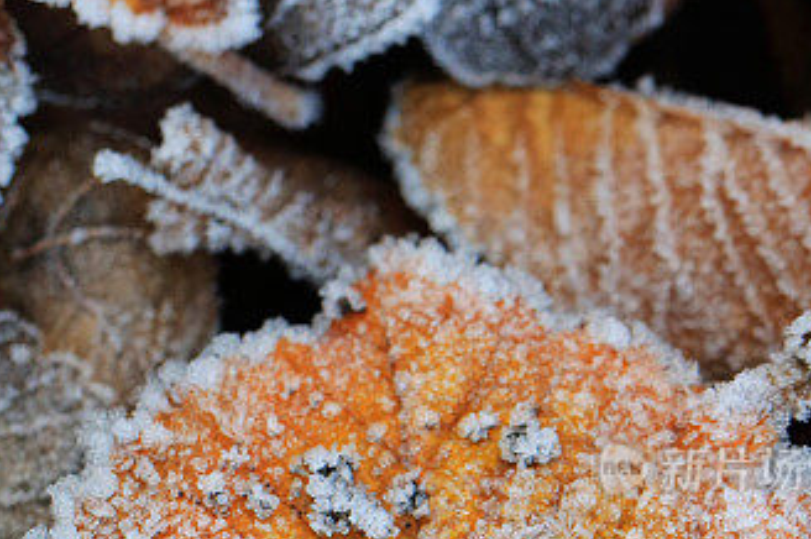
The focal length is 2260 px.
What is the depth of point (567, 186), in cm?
13.2
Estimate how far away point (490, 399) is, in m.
0.11
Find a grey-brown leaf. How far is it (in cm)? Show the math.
Position in the image: (253, 199)
Endpoints: (97, 159), (401, 231)
Size in the image = √((401 − 97)² + (231 − 159)²) = 312 px
Physical size ≈ 1.8 cm
Distance = focal length × physical size ÷ size in the image = 2260 × 1.8 ÷ 312 = 13.0 cm
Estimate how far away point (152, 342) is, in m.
0.13
